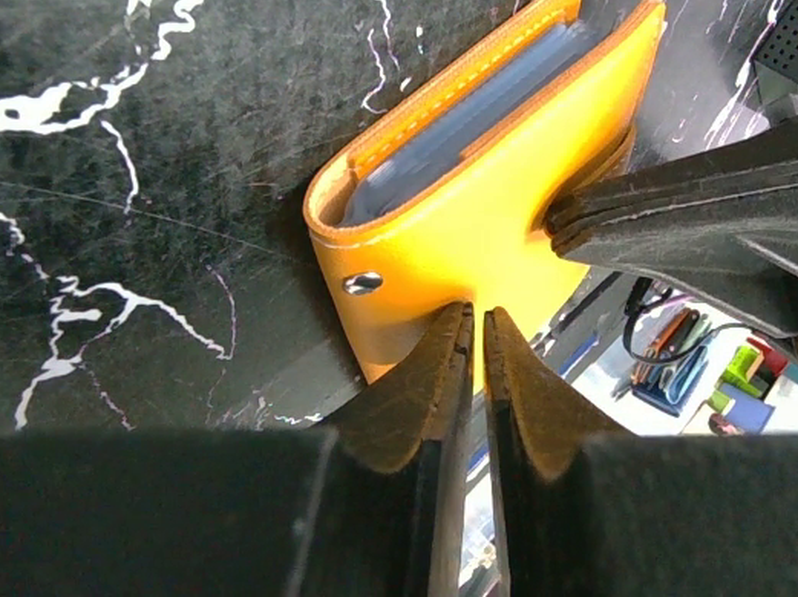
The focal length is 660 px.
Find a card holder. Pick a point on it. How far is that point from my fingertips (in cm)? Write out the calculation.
Where the fingertips would meet: at (473, 315), depth ≈ 14.9 cm
Card holder: at (449, 245), depth ≈ 12.0 cm
Forward = object depth - fingertip depth = 12.0 - 14.9 = -2.9 cm
Right of the fingertips ≈ -0.4 cm
Down from the fingertips ≈ -1.6 cm
Distance = √(forward² + right² + down²) = √((-2.9)² + (-0.4)² + (-1.6)²) = 3.3 cm
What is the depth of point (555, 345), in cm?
37.0
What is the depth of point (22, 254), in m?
0.071
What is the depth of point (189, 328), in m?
0.101
